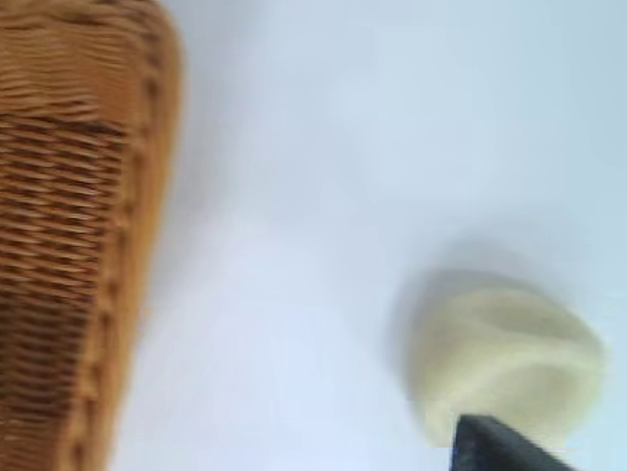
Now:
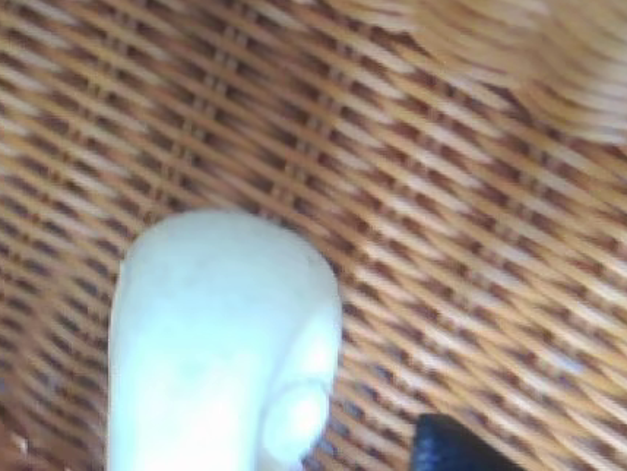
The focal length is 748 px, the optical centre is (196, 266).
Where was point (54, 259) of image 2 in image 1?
out of view
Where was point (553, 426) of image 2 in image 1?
[25, 240]
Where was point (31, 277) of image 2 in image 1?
out of view
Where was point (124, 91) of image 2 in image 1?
out of view
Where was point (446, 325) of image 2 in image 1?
out of view
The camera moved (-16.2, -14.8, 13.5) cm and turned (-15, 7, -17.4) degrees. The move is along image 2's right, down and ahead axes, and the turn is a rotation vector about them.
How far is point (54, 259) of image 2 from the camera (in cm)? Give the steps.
Match in image 1: out of view, so can't triangulate
Estimated depth: about 16.5 cm
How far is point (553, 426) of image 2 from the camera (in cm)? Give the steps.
Match in image 1: (25, 240)
Lens distortion: small
Without the rotation = (25, 240) rotated by (15, -7, 17.4) degrees = (-37, -35)
Shift in x = -37 - 553 = -590 px
Pixels from centre = -37 - 196 = -233 px
Depth = (focal length * move right - pixels from centre * move ahead) / shift = (748 * (-16.2) - (-233) * 13.5) / (-590) = (-12117.6 - (-3145.5)) / (-590) = -8972.1 / (-590) = 15.2 cm
